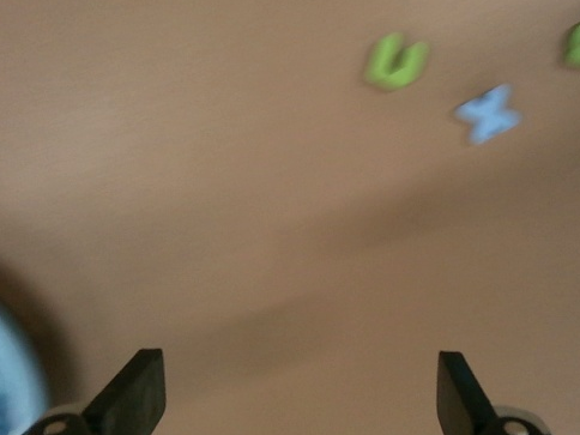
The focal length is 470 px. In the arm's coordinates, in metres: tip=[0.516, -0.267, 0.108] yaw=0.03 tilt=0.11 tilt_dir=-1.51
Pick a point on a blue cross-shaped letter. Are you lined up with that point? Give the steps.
Blue cross-shaped letter: pixel (489, 115)
Spot straight below the gripper: (311, 268)
Gap right in the picture: about 0.099 m
Gap up in the picture: about 0.088 m
Picture right, in the arm's axes = (cos(yaw), sin(yaw)) = (cos(0.03), sin(0.03)) = (1.000, 0.030)
Picture up, in the arm's axes = (-sin(yaw), cos(yaw)) = (-0.030, 1.000)
Move = gap right * picture right + gap up * picture up = 0.099 * (1.000, 0.030) + 0.088 * (-0.030, 1.000) = (0.096, 0.091) m
Target = tip + move = (0.516, -0.267) + (0.096, 0.091) = (0.612, -0.176) m
Distance to move = sqrt(0.096^2 + 0.091^2) = 0.132 m
Lined up (within 0.02 m)? 0.132 >= 0.02, so no
